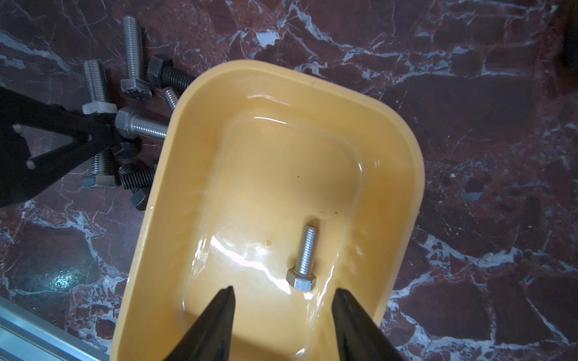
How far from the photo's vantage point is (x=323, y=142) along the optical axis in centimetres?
18.7

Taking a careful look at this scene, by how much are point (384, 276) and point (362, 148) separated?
95 millimetres

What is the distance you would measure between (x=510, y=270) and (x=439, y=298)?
7.0 cm

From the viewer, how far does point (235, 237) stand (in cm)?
19.4

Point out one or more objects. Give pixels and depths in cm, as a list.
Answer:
- yellow tray (403, 175): 13.4 cm

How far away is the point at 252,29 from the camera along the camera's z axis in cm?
18.8

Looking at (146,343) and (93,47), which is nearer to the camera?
(146,343)

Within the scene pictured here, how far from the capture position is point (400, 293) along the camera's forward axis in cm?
19.6

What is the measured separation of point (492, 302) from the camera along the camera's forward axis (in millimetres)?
194

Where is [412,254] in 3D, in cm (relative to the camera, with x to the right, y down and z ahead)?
(12.5, 6.5, 19.4)

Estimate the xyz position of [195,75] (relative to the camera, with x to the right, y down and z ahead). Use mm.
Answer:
(-82, -94, 193)

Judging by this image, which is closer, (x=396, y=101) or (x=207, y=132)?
(x=207, y=132)

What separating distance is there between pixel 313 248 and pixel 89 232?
0.222 m

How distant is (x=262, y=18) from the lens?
18.8cm

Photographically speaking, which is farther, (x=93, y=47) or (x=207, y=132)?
(x=93, y=47)

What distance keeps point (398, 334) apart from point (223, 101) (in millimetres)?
256

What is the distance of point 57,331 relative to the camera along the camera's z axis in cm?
21.0

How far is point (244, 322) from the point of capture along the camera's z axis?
0.198m
